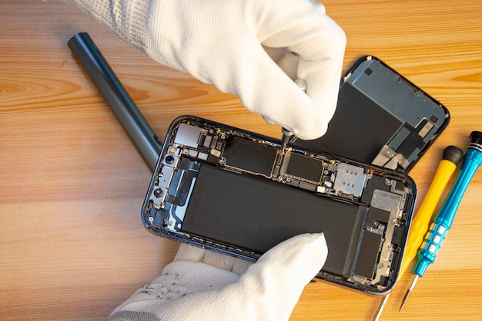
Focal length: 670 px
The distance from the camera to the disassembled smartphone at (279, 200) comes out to 38.8 cm.
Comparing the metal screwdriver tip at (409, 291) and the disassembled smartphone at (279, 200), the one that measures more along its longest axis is the disassembled smartphone.
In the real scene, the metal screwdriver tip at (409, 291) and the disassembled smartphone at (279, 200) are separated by 10.3 cm, point to point.
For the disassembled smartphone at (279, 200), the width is 6.9 cm.
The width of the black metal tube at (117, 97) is 1.4 cm.
